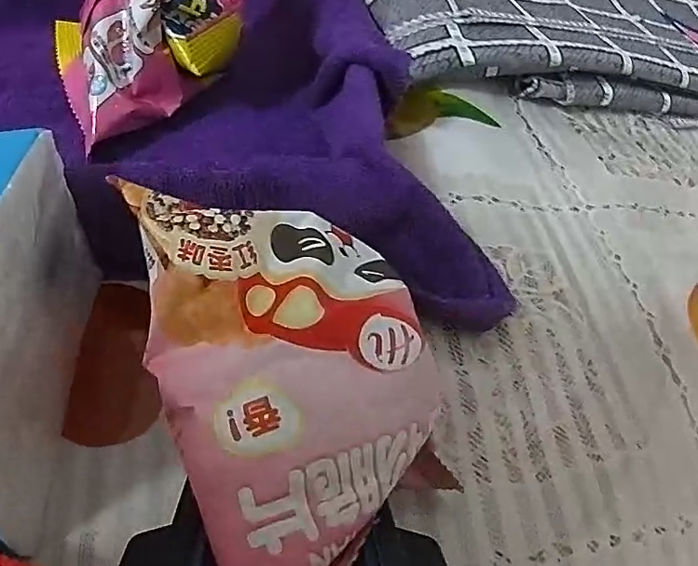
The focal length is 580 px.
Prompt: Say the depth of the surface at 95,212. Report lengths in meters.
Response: approx. 0.145 m

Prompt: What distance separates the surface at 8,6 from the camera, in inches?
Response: approx. 10.5 in

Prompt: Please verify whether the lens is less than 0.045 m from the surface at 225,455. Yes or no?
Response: no

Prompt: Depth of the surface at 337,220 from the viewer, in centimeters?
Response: approx. 14.4 cm

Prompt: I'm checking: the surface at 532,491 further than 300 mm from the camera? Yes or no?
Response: no

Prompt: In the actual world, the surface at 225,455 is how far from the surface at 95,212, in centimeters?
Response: approx. 9.2 cm

